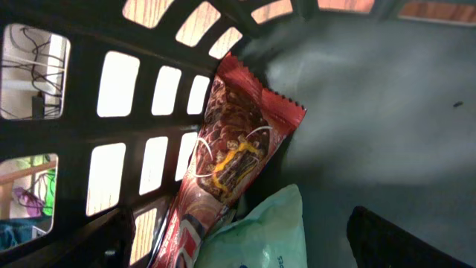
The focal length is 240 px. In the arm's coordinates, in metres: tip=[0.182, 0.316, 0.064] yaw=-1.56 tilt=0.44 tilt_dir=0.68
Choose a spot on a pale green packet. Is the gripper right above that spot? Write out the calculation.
Pale green packet: at (265, 234)
Spot straight below the gripper: (262, 181)
Offset right in the image: about 0.007 m
Offset up in the image: about -0.019 m
Image right, in the arm's axes = (cos(yaw), sin(yaw)) = (cos(-1.56), sin(-1.56)) = (0.011, -1.000)
Image up, in the arm's axes = (-sin(yaw), cos(yaw)) = (1.000, 0.011)
Move = offset right * image right + offset up * image up = 0.007 * (0.011, -1.000) + (-0.019) * (1.000, 0.011) = (-0.019, -0.007) m
Target = tip + move = (0.182, 0.316) + (-0.019, -0.007) = (0.163, 0.309) m
Length of the move = sqrt((-0.019)^2 + (-0.007)^2) = 0.02025 m
Lined up (within 0.02 m)? 0.02025 >= 0.02, so no
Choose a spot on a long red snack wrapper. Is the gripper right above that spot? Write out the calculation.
Long red snack wrapper: at (231, 161)
Spot straight below the gripper: (262, 181)
Offset right in the image: about -0.013 m
Offset up in the image: about 0.016 m
Image right, in the arm's axes = (cos(yaw), sin(yaw)) = (cos(-1.56), sin(-1.56)) = (0.011, -1.000)
Image up, in the arm's axes = (-sin(yaw), cos(yaw)) = (1.000, 0.011)
Move = offset right * image right + offset up * image up = -0.013 * (0.011, -1.000) + 0.016 * (1.000, 0.011) = (0.016, 0.013) m
Target = tip + move = (0.182, 0.316) + (0.016, 0.013) = (0.198, 0.329) m
Length of the move = sqrt(0.016^2 + 0.013^2) = 0.021 m
Lined up (within 0.02 m)? 0.021 >= 0.02, so no
